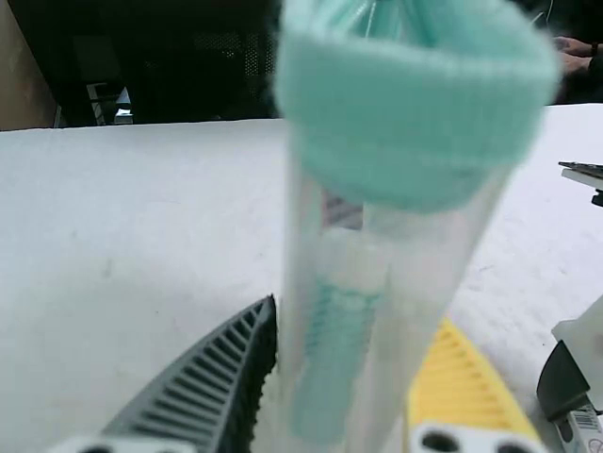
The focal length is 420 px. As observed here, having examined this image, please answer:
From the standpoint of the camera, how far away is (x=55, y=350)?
0.26 metres

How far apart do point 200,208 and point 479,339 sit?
24.0cm

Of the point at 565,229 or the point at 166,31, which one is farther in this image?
the point at 166,31

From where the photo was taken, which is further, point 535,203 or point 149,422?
point 535,203

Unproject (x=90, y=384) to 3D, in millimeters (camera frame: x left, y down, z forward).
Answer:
(122, 87, 244)

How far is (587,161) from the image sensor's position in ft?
1.54

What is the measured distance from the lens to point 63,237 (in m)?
0.33

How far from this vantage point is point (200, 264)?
0.32 m

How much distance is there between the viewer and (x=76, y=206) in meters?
0.36

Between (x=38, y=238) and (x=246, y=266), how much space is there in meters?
0.17

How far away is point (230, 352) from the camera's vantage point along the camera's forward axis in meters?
0.10

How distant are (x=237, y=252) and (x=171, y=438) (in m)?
0.26

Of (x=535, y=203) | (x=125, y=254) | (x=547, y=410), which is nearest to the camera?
(x=547, y=410)

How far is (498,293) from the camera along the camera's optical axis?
12.63 inches

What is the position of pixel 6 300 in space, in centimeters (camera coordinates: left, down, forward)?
(20.0, 4.6, 28.6)

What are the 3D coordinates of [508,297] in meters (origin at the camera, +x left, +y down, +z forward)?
(-0.152, 0.049, 0.318)

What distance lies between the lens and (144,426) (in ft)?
0.25

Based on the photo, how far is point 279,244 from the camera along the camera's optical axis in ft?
1.11

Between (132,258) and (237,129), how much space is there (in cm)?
20.8

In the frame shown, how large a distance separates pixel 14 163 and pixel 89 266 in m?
0.17

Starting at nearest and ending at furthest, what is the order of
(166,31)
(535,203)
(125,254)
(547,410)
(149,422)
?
(149,422) → (547,410) → (125,254) → (535,203) → (166,31)

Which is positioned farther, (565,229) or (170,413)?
(565,229)

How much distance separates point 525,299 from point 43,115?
1.36 m
